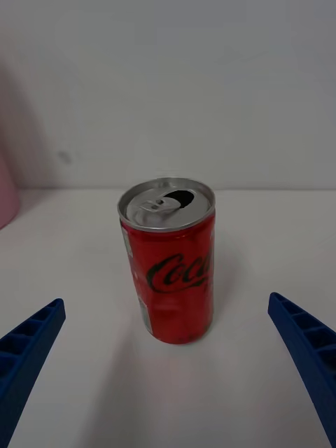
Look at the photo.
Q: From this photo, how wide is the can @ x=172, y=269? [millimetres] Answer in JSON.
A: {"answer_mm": 49}
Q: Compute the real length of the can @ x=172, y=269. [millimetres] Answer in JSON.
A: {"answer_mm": 111}
